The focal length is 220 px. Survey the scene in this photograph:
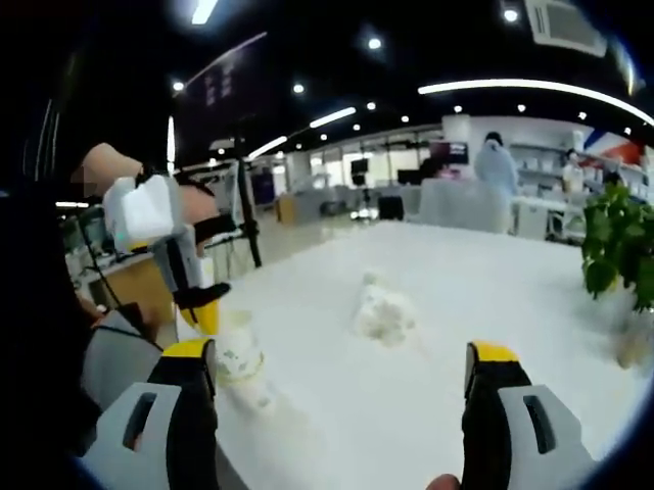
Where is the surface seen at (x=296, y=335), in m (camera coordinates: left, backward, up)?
(0.081, -0.397, -0.170)

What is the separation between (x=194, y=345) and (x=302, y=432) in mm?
216

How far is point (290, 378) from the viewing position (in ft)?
0.959

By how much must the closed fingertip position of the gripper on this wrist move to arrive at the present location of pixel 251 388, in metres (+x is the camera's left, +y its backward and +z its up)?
(0.112, -0.073, -0.108)

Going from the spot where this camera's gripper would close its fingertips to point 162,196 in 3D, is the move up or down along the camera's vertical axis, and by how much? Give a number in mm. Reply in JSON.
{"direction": "up", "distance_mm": 105}

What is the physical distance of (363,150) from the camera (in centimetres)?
516.6

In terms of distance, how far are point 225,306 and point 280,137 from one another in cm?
543.7

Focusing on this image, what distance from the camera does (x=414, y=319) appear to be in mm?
335

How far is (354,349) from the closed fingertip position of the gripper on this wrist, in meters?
0.249

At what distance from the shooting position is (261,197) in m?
5.352

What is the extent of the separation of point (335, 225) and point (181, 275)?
15.340ft

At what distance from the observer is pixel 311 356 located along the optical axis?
339 millimetres

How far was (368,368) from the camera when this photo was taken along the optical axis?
0.991 feet

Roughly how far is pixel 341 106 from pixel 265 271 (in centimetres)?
451.0

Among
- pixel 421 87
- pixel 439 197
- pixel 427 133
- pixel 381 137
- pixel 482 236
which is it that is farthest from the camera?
pixel 381 137

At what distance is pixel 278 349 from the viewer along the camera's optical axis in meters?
0.359

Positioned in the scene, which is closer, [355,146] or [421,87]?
[421,87]

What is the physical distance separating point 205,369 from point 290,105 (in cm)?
483.7

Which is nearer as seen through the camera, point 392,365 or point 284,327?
point 392,365

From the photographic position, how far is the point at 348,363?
0.315 metres

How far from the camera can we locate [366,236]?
1033mm

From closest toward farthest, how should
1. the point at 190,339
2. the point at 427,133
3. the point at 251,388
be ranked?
the point at 251,388
the point at 190,339
the point at 427,133

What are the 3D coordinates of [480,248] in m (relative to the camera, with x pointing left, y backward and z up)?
(-0.555, -0.716, 0.001)

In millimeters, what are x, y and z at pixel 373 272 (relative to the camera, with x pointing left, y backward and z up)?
(-74, -452, -49)

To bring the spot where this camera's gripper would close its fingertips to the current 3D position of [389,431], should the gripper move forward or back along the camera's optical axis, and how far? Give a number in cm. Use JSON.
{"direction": "forward", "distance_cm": 6.1}

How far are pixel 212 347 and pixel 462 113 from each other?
5.624 meters

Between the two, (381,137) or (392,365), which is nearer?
(392,365)
